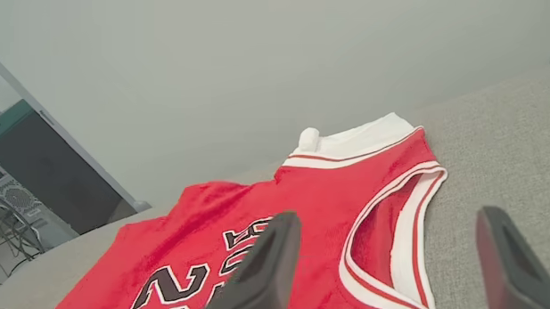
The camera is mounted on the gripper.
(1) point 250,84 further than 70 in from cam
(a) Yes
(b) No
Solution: b
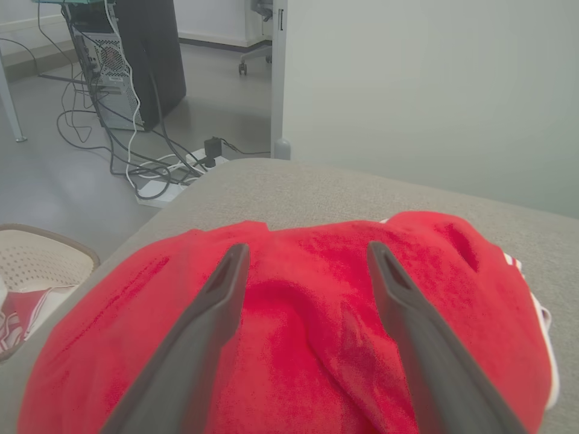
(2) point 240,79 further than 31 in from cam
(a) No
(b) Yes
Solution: b
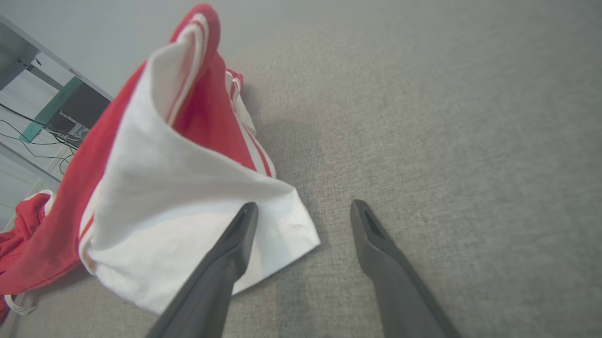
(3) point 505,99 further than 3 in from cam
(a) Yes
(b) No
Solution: a
